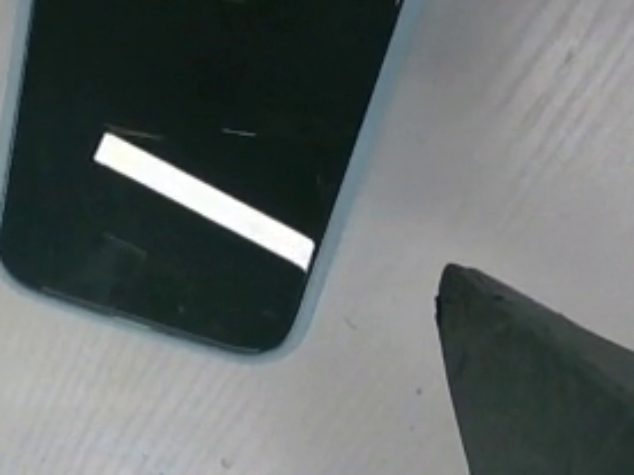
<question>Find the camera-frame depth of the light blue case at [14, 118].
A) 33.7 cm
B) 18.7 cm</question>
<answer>B</answer>
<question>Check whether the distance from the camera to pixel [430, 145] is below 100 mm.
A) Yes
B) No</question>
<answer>B</answer>
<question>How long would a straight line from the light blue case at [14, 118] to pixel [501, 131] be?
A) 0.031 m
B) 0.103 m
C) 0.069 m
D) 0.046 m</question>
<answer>B</answer>
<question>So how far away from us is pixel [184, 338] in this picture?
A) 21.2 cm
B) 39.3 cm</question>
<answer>A</answer>
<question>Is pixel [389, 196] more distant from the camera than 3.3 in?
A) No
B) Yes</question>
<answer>B</answer>
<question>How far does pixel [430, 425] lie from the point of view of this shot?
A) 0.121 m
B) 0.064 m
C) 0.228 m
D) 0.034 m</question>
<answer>C</answer>
